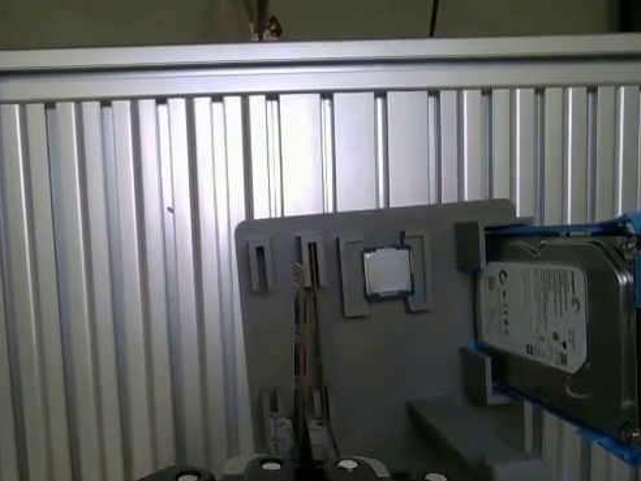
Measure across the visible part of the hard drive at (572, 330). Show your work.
True size ~ 10.2 cm
Opposite edges: (572, 232), (572, 421)
Size in the image = 421 - 232 = 189 px
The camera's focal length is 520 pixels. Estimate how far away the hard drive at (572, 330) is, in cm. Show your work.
Depth = focal length * true size / size in the image = 520 * 10.2 / 189 = 28.1 cm
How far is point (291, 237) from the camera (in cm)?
36.6
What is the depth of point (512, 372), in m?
0.330
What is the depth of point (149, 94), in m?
0.363
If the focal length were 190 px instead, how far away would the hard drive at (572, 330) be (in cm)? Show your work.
Depth = focal length * true size / size in the image = 190 * 10.2 / 189 = 10.3 cm
